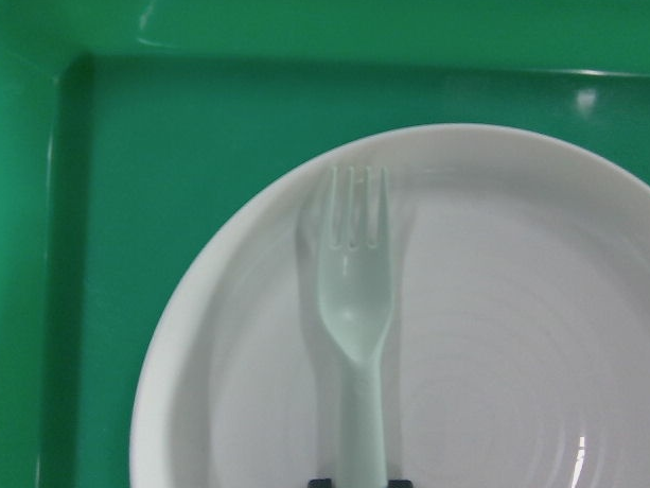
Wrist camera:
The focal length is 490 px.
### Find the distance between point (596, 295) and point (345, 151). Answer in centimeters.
roughly 9.3 centimeters

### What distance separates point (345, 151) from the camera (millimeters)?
144 millimeters from the camera.

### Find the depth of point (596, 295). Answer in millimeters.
Point (596, 295) sits about 157 millimeters away.

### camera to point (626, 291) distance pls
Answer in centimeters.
15.6 centimeters, roughly.

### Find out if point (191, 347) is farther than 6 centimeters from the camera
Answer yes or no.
Yes.

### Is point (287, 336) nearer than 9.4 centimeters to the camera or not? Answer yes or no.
No.

